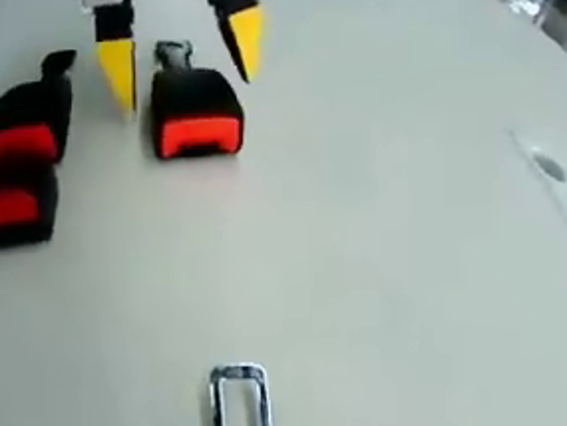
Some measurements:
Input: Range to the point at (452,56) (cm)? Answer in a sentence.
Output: The camera sees the point at (452,56) at a depth of 47.6 centimetres.
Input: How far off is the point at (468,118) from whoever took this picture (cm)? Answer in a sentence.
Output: The estimated depth of the point at (468,118) from the camera is 36.4 centimetres.
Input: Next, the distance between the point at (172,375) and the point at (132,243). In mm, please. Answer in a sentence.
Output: The 3D distance between the point at (172,375) and the point at (132,243) comes to 70 millimetres.
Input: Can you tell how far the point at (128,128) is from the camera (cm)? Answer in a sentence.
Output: Looking through the camera, the point at (128,128) is about 25.4 centimetres away.
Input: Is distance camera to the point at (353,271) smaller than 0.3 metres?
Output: yes
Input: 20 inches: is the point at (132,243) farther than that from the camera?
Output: no
